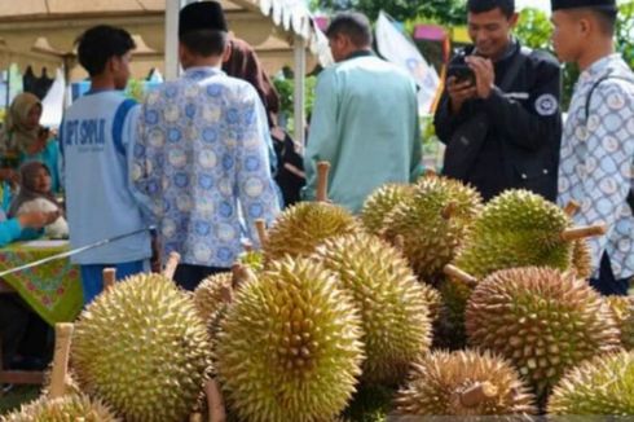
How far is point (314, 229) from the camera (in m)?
2.468
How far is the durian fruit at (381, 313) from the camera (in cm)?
219.7
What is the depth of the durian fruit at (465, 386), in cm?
208.1
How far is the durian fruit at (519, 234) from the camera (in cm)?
239.1
